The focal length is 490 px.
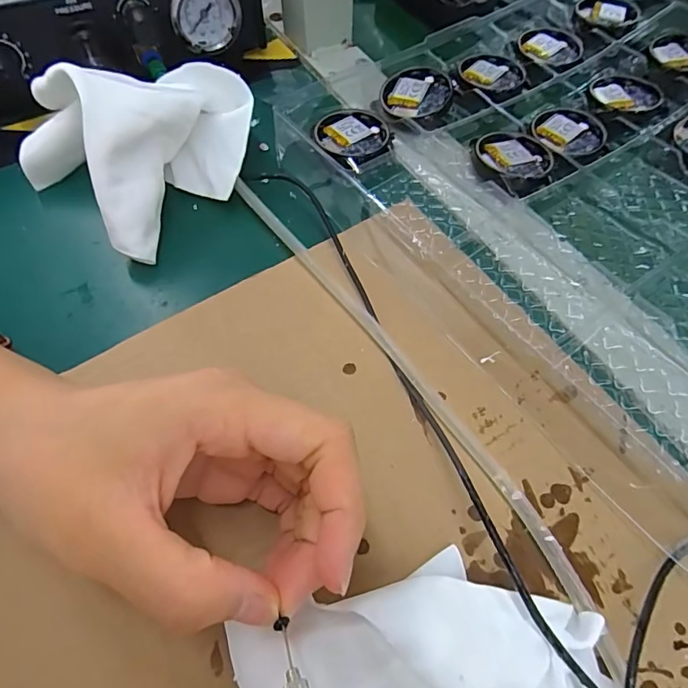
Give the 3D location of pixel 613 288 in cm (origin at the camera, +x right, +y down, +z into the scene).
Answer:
(13.5, -2.8, 24.4)

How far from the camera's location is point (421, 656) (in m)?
0.146

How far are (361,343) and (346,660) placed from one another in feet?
0.409

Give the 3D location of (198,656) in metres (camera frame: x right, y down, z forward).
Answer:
(-0.050, 0.107, 0.166)

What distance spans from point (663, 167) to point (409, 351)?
0.677 ft

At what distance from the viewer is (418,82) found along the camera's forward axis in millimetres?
313

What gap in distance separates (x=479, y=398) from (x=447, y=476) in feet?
0.127

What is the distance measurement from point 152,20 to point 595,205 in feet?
0.960

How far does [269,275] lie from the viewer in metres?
0.249

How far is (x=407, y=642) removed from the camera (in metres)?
0.147

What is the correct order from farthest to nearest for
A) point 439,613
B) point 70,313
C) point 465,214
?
point 465,214, point 70,313, point 439,613

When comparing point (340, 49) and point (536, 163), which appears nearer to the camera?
point (536, 163)

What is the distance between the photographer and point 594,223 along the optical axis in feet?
0.890

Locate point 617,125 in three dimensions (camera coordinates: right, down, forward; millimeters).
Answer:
(171, -137, 306)

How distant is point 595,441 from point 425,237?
12.7 centimetres

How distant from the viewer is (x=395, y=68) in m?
0.321

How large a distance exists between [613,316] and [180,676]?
23.4cm

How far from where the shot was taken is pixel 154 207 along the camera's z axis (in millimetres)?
250

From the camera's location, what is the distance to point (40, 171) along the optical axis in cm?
27.4

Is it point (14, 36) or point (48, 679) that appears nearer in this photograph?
point (48, 679)

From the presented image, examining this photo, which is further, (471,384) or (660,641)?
(471,384)

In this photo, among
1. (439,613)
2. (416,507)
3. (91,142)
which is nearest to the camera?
(439,613)

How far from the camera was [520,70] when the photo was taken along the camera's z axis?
33.0 centimetres
